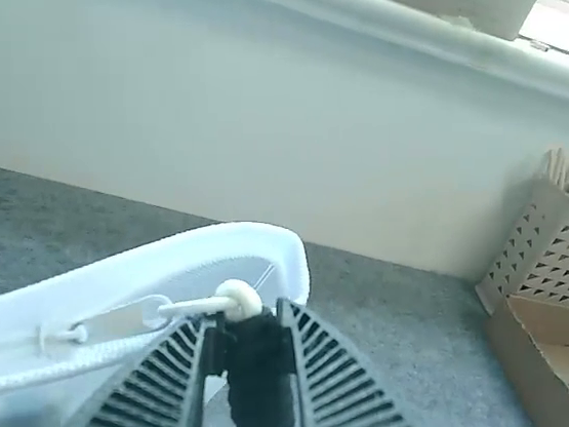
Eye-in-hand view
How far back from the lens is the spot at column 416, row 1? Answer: roughly 43.8 cm
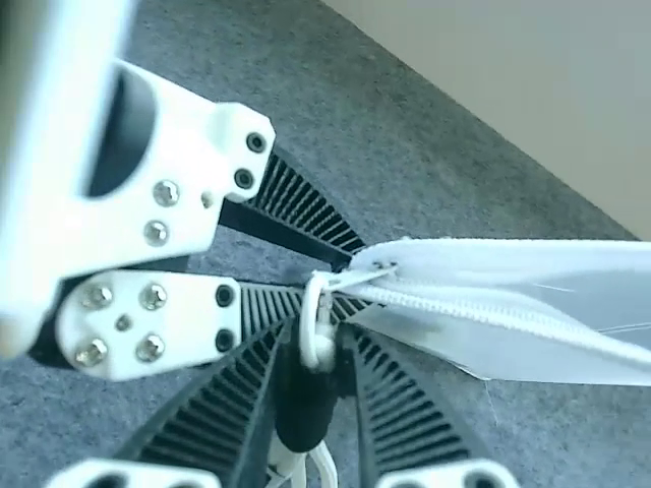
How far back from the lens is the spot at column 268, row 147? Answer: roughly 12.3 cm
